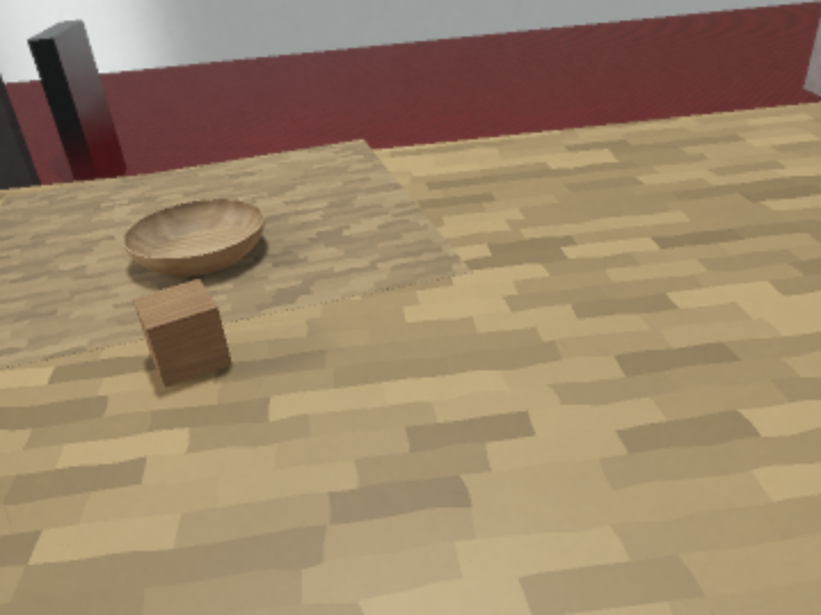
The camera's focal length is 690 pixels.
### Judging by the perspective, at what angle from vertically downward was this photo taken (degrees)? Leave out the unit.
59

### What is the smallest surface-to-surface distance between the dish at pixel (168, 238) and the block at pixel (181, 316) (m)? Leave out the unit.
0.067

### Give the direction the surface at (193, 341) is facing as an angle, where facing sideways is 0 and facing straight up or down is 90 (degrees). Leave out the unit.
0

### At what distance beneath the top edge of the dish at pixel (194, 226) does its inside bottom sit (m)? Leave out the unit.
0.021

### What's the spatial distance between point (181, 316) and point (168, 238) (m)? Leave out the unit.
0.196

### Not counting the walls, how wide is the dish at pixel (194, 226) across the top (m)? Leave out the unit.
0.103

